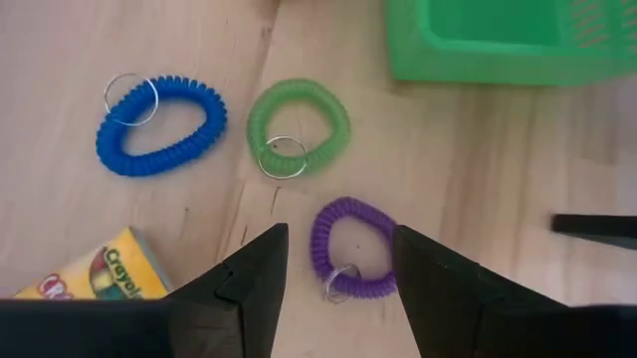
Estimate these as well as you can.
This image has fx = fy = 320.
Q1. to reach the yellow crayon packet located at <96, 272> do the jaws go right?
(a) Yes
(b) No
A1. (b)

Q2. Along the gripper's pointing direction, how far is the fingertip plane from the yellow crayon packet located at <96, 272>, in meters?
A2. 0.009 m

